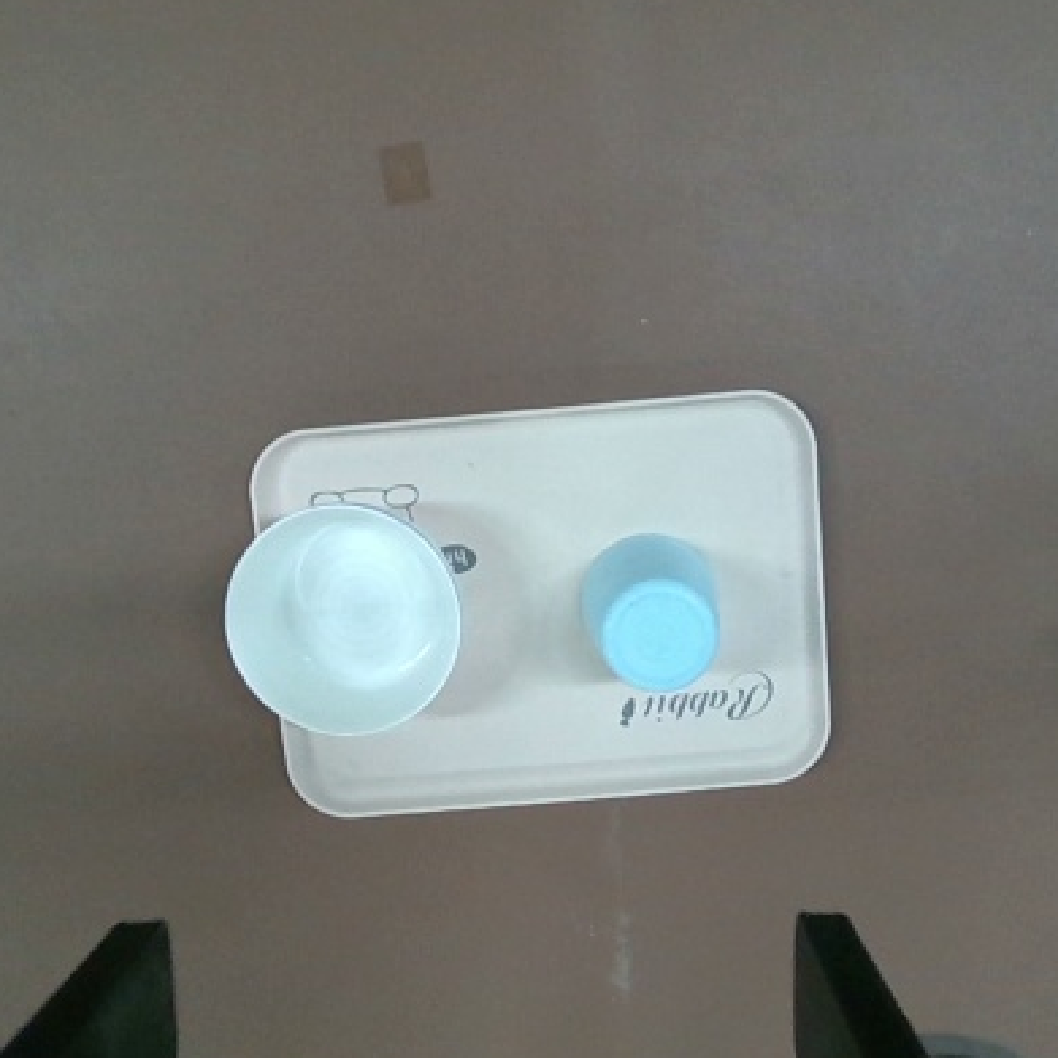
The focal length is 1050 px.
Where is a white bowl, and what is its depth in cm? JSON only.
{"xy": [345, 615], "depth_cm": 56.5}
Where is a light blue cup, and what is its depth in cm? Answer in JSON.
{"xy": [650, 615], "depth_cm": 49.1}
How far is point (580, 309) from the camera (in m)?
0.56
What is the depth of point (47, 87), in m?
0.54
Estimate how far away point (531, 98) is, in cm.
54.1
